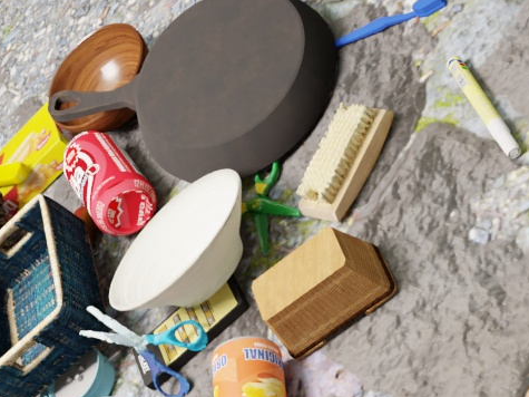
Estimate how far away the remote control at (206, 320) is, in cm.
101.6
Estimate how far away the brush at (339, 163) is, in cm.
94.8
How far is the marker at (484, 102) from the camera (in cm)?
87.3
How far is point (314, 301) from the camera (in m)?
0.855
